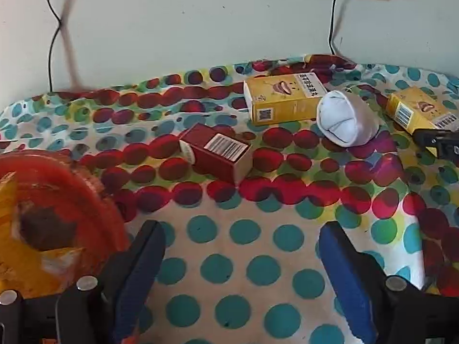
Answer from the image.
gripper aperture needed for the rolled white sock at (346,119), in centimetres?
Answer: 6.3 cm, roughly.
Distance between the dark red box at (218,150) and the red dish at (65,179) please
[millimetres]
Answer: Roughly 149 mm.
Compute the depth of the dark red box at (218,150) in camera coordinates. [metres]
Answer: Maybe 0.251 m.
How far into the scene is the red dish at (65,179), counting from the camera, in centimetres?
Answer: Approximately 24.0 cm.
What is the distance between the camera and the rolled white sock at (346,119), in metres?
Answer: Roughly 0.268 m.
